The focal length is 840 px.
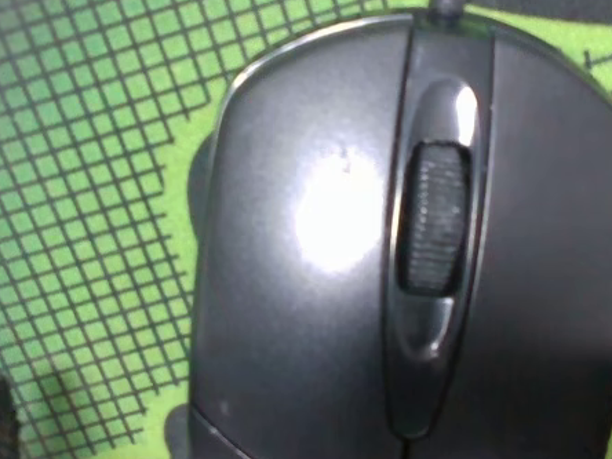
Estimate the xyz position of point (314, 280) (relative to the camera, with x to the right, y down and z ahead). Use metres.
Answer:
(0.001, 0.006, 0.104)

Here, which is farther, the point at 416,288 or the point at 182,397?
the point at 182,397

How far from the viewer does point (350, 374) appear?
0.105 metres

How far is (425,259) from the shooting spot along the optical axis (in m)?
0.105

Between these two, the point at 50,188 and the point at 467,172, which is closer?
the point at 467,172

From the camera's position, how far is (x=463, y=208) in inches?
4.12

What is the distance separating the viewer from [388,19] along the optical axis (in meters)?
0.107

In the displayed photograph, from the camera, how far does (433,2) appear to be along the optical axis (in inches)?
4.56

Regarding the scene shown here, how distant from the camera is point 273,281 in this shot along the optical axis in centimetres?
10.5

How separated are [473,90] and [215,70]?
0.039m

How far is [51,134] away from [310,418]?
0.058 m

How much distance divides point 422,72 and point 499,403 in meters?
0.043

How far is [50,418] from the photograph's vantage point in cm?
14.4

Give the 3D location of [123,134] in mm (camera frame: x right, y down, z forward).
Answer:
(-28, -14, 126)

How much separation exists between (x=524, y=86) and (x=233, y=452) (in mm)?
60

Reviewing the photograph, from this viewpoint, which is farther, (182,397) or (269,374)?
(182,397)

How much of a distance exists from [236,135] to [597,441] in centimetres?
6.1

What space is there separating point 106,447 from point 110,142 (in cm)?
5.4

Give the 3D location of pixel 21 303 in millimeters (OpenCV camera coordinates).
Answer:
(-46, 12, 137)

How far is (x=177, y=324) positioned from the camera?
0.452 ft

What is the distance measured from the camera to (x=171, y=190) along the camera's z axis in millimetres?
130
